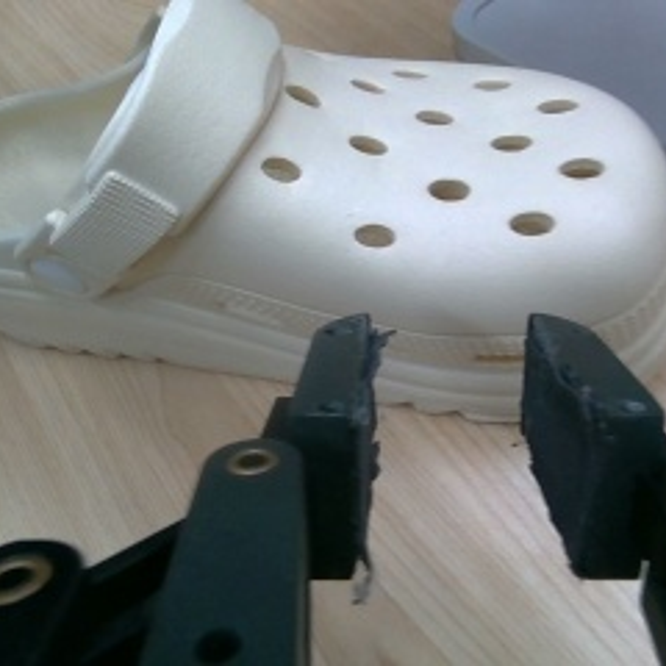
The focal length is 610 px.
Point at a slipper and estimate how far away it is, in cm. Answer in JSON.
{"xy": [256, 187], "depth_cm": 14.5}
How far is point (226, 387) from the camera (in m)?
0.204
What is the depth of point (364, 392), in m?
0.080
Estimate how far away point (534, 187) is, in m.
0.143
